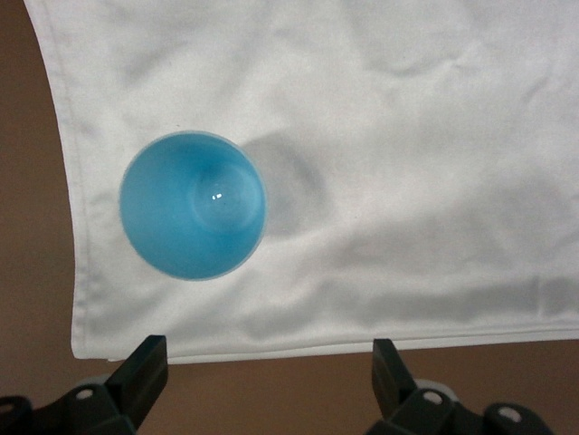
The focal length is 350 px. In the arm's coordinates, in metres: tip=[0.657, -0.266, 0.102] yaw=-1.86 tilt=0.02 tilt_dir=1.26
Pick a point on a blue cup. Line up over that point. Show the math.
Blue cup: pixel (194, 206)
Going straight down, the gripper lands at: (281, 293)
Gap right in the picture ≈ -0.062 m
Gap up in the picture ≈ 0.066 m
Picture right, in the arm's axes = (cos(yaw), sin(yaw)) = (cos(-1.86), sin(-1.86)) = (-0.285, -0.958)
Picture up, in the arm's axes = (-sin(yaw), cos(yaw)) = (0.958, -0.285)
Move = gap right · picture right + gap up · picture up = -0.062 · (-0.285, -0.958) + 0.066 · (0.958, -0.285) = (0.081, 0.041) m
Goal = tip + move = (0.657, -0.266) + (0.081, 0.041) = (0.738, -0.225) m
Length of the move = √(0.081² + 0.041²) = 0.091 m
Already lined up (within 0.02 m)? 0.091 ≥ 0.02, so no
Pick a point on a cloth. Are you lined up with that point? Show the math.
Cloth: pixel (407, 129)
Going straight down, the gripper lands at: (281, 293)
Gap right in the picture ≈ 0.093 m
Gap up in the picture ≈ 0.118 m
Picture right, in the arm's axes = (cos(yaw), sin(yaw)) = (cos(-1.86), sin(-1.86)) = (-0.285, -0.958)
Picture up, in the arm's axes = (-sin(yaw), cos(yaw)) = (0.958, -0.285)
Move = gap right · picture right + gap up · picture up = 0.093 · (-0.285, -0.958) + 0.118 · (0.958, -0.285) = (0.087, -0.123) m
Goal = tip + move = (0.657, -0.266) + (0.087, -0.123) = (0.744, -0.389) m
Length of the move = √(0.087² + (-0.123)²) = 0.151 m
Lined up (within 0.02 m)? 0.151 ≥ 0.02, so no
